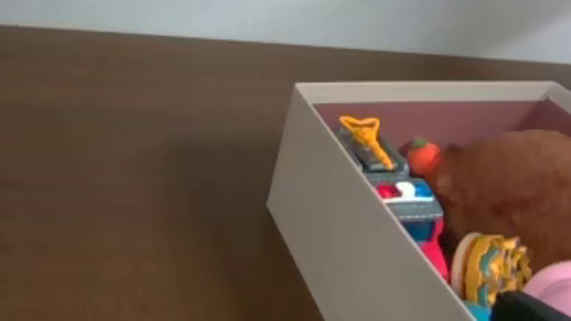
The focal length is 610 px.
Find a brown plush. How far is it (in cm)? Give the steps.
Pixel: (526, 184)
Edge pixels: (529, 130), (536, 269)
Apparent size = √((536 − 529)² + (269 − 130)²) = 139 px
True size ≈ 7.9 cm
Depth = focal length × true size / apparent size = 610 × 7.9 / 139 = 34.7 cm
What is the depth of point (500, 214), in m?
0.340
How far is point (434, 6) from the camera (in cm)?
64.9
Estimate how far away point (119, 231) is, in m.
0.366
